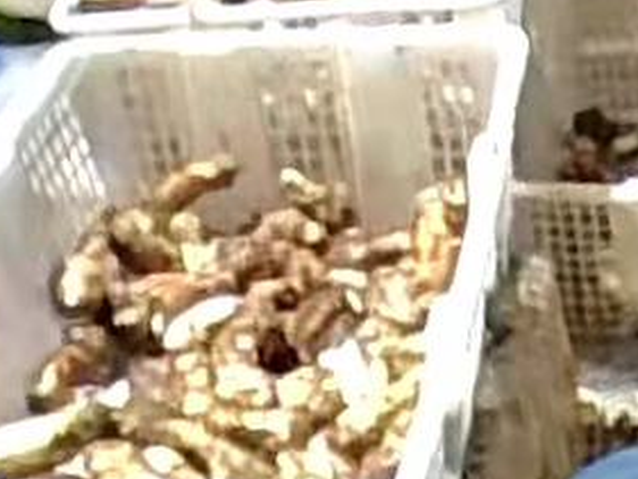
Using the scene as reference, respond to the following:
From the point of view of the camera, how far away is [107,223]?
1.267 meters

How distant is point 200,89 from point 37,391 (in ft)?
0.816

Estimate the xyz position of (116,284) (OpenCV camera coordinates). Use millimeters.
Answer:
(-138, 31, 1208)

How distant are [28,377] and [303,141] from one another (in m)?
0.270

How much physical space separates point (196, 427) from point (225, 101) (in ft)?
0.941

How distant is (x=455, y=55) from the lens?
1205 millimetres

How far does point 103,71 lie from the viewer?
4.015ft

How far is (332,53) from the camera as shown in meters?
1.216

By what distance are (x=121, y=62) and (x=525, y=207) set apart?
307 mm

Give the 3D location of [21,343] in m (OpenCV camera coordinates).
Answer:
(-0.189, 0.067, 1.133)

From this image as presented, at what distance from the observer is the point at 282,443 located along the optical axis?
3.431 feet

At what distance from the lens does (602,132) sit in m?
1.570

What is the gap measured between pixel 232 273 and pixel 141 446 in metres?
0.233

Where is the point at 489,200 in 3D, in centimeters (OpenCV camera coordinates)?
(10.3, -2.3, 104.4)

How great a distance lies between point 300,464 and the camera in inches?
39.51

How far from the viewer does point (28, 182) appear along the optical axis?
1.208 meters

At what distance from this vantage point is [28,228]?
119.7cm
